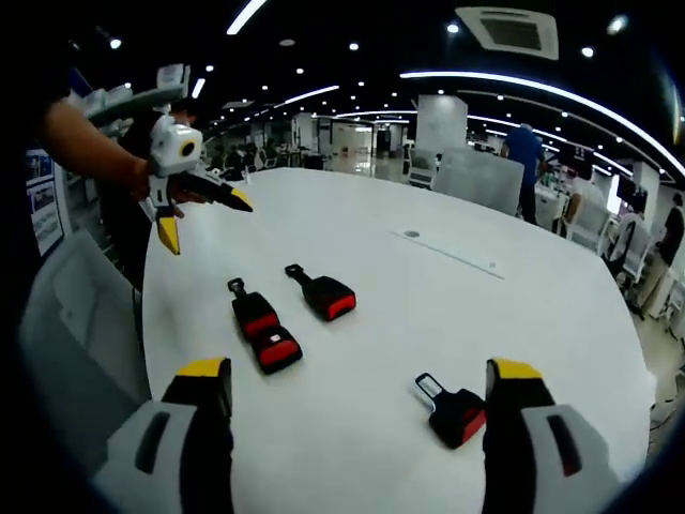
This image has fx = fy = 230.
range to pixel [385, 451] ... 5.7 inches
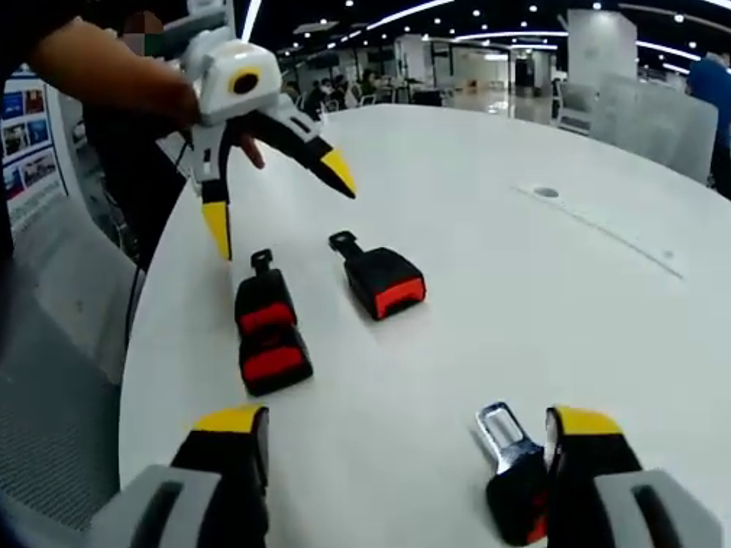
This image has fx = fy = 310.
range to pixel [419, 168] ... 21.4 inches
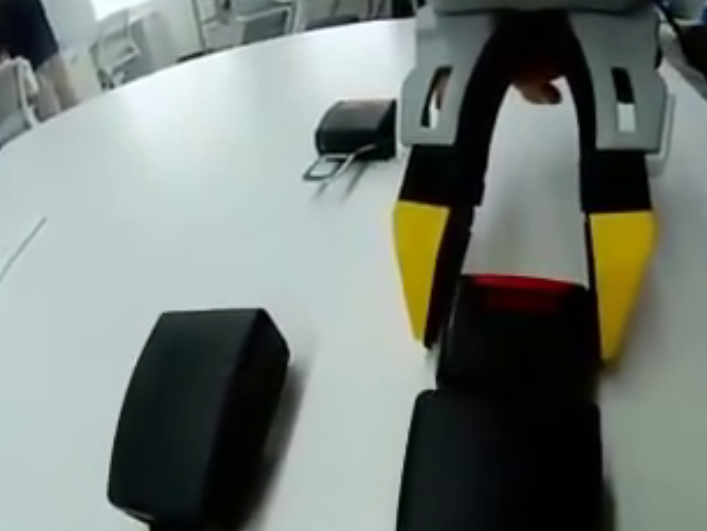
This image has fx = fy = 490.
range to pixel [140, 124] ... 19.1 inches
